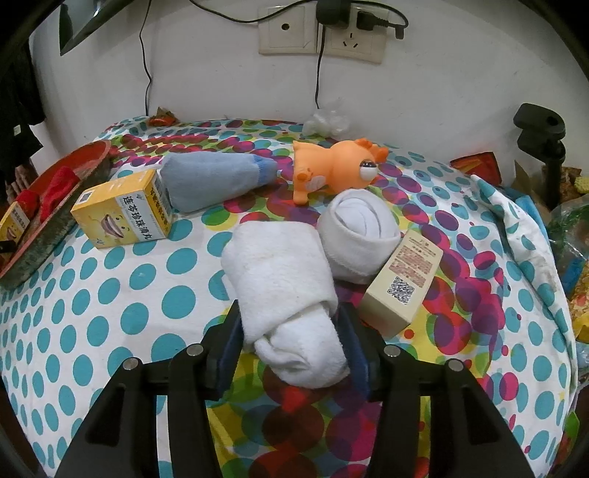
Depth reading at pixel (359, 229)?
~109 millimetres.
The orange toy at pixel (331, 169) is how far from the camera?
~166 millimetres.
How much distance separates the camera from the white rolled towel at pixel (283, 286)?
~88 millimetres.
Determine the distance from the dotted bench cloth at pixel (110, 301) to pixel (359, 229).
~176 millimetres.
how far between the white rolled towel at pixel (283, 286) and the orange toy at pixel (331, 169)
~114 millimetres.
